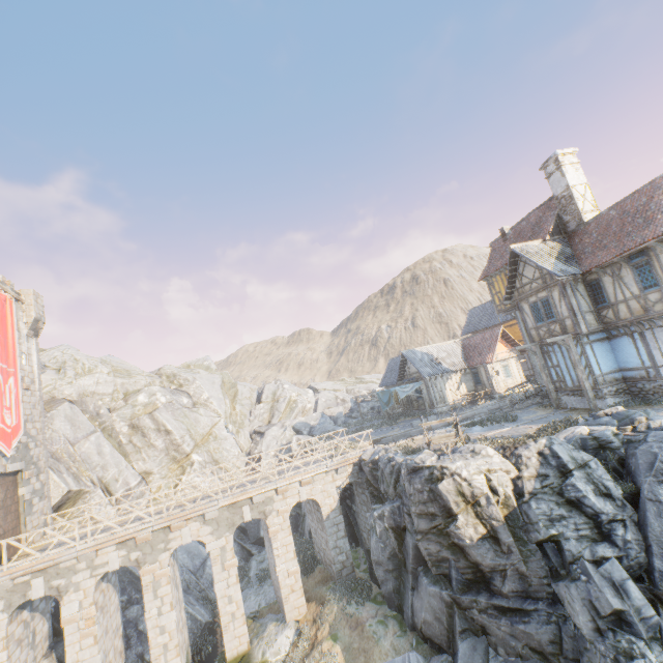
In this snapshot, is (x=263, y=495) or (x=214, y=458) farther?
(x=214, y=458)

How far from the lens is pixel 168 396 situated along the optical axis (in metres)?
34.3

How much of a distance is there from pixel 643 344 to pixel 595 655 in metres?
13.3

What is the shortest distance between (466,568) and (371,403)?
30.1 metres

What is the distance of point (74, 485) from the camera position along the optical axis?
22.2 m

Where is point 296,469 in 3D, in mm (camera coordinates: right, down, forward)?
(-2110, 8409, 20156)

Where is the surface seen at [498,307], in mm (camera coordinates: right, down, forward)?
(12925, -1881, 25609)

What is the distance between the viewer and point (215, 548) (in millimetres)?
16531

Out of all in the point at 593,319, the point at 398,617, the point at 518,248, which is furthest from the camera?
the point at 518,248

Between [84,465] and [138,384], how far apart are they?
11.2m

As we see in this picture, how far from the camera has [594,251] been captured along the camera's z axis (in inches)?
679

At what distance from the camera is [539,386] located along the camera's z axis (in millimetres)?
22234

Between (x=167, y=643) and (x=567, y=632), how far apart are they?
53.3 ft

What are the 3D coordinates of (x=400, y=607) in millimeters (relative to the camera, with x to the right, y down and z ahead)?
(3187, 12772, 15336)

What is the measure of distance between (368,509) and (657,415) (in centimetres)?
1482

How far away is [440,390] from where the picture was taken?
31359 mm

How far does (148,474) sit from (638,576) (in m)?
31.9

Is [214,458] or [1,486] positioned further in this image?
[214,458]

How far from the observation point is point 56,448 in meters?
23.5

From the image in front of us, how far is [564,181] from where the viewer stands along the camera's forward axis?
19906mm

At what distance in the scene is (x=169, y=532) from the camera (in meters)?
16.1

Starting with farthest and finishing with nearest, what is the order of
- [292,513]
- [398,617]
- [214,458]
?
[214,458], [292,513], [398,617]

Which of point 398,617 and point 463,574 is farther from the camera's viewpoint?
point 398,617
